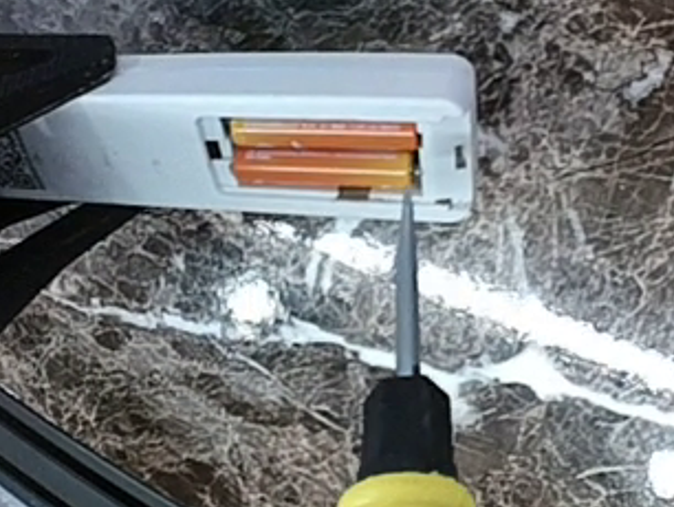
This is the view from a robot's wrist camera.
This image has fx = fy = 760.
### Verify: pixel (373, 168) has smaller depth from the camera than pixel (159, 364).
Yes

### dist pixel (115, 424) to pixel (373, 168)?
16.9 centimeters

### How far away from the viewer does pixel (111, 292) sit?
26.1 centimeters

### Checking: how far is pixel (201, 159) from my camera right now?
17.6 centimeters

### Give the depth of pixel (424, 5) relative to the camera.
18.7 centimeters

